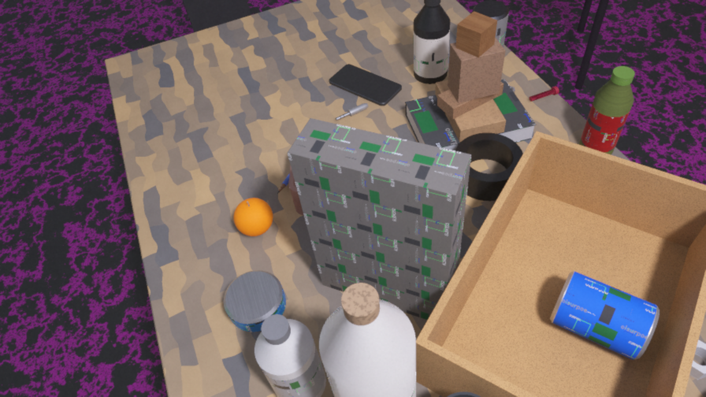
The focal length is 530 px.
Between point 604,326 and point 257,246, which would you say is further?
point 257,246

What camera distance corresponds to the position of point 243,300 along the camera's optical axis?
74.6 cm

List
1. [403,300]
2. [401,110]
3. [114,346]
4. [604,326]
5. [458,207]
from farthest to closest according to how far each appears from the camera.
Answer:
[114,346] → [401,110] → [403,300] → [604,326] → [458,207]

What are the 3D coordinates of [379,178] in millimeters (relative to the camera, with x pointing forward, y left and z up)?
(541, -27, 20)

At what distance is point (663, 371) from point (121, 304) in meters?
1.475

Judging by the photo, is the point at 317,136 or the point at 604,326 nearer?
the point at 317,136

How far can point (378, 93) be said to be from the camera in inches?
41.04

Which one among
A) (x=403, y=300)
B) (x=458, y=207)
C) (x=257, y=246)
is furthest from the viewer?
(x=257, y=246)

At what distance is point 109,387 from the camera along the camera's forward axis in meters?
1.459

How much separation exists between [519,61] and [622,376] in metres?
0.651

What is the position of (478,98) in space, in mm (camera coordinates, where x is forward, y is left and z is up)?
(900, -213, 169)

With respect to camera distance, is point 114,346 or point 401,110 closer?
point 401,110

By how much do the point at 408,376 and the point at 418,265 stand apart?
18.0 cm

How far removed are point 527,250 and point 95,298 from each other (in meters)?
1.381

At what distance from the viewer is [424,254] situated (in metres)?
0.615

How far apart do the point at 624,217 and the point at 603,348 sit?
0.214 m

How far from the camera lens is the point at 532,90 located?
1018 mm

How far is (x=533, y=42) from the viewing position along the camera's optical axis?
225.8cm

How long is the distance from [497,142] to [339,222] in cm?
37.3

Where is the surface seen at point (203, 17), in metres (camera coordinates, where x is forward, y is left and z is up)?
(2.138, 0.602, 0.729)

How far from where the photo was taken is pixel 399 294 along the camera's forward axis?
713mm

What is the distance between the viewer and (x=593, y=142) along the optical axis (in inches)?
34.44

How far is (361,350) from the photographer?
438 millimetres
